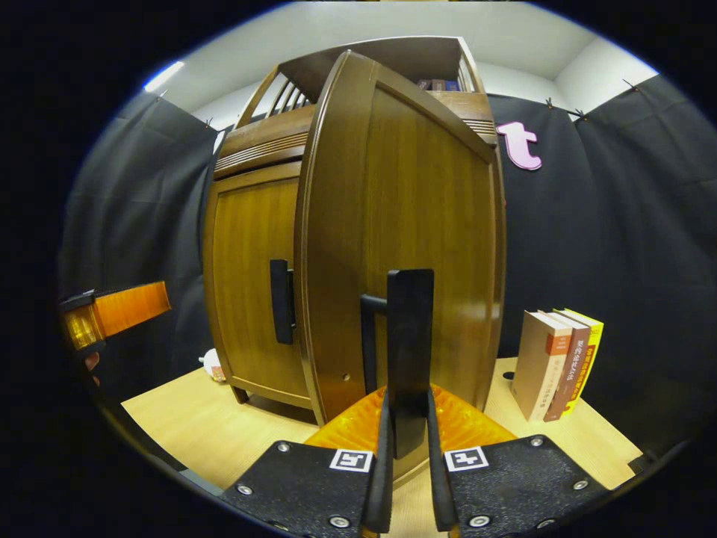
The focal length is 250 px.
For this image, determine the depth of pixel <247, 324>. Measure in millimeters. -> 400
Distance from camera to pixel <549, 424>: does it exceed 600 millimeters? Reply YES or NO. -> NO
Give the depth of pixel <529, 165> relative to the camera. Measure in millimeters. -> 663
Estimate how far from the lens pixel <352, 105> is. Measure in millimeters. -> 140
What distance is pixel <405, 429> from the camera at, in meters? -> 0.102
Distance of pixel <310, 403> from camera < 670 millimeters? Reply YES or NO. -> YES
